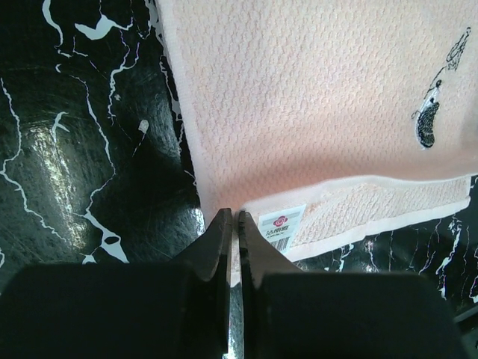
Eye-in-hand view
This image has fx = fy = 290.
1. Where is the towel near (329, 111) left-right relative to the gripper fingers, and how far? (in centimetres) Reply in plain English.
I need to move sideways to line up with the towel near (329, 111), and the move is 5.8cm to the right.
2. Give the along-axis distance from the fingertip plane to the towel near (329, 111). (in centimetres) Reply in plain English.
The axial distance from the jaws to the towel near (329, 111) is 7.2cm.
